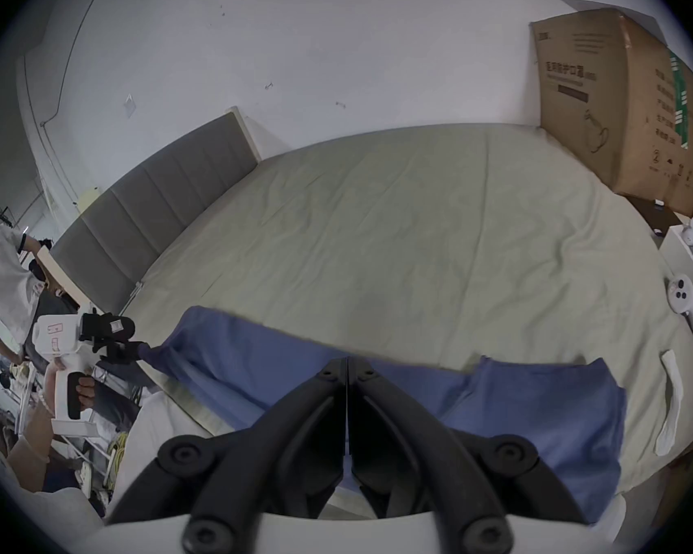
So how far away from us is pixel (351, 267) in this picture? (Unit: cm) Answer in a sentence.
From where the picture was taken, pixel (351, 267) is about 36.8 cm away.
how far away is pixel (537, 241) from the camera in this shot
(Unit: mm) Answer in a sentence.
Pixel (537, 241) appears at a camera distance of 287 mm.
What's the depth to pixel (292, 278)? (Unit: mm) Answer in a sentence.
The camera is separated from pixel (292, 278) by 390 mm.
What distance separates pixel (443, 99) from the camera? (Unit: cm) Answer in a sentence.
The distance from the camera to pixel (443, 99) is 73.6 cm.
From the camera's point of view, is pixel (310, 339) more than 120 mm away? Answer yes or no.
Yes
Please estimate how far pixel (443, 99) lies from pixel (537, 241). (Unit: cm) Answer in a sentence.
Going straight from pixel (443, 99) to pixel (537, 241) covers 83.9 cm.
